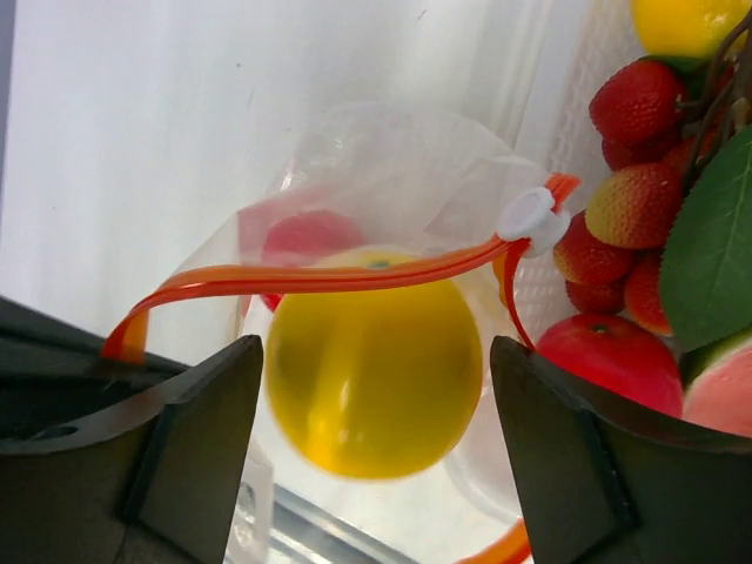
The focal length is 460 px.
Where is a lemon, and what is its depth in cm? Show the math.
Pixel: (374, 373)
Opposite edges: (268, 393), (481, 373)
Span in pixels = √((481 - 268)² + (393 - 373)²) = 214 px
True span ≈ 6.6 cm
Depth = focal length · true span / span in pixels = 460 · 6.6 / 214 = 14.2 cm
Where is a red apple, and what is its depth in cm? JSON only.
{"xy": [609, 351], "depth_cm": 22.2}
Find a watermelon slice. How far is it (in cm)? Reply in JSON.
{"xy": [717, 370], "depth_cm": 21.7}
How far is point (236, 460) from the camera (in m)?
0.121
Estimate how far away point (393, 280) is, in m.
0.118
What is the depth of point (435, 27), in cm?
31.4
